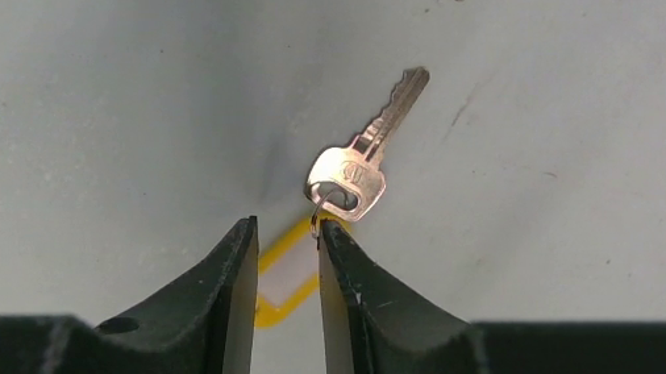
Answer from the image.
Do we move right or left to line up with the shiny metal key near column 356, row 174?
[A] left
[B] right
[B] right
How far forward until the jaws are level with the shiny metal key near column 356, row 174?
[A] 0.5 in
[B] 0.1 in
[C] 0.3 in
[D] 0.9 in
[D] 0.9 in
